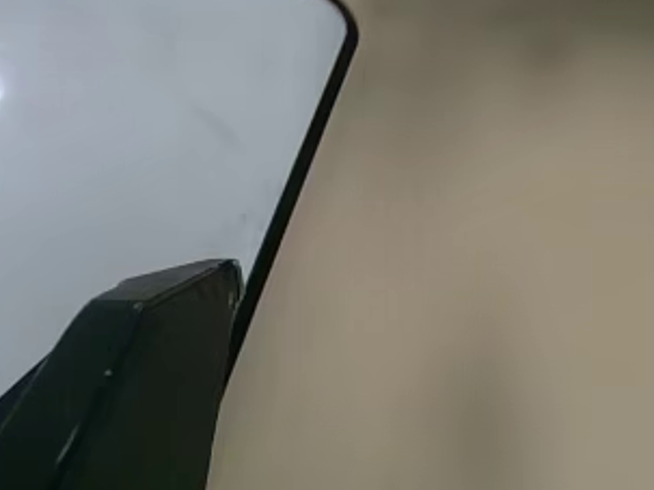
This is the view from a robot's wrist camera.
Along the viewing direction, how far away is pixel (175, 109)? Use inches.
Approximately 7.9 in.
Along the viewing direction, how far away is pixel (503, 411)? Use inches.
Approximately 8.2 in.
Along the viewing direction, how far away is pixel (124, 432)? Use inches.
Approximately 2.8 in.
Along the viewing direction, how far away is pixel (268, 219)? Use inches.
Approximately 8.1 in.
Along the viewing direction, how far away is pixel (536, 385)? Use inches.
Approximately 8.3 in.
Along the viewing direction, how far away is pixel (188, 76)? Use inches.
Approximately 8.1 in.
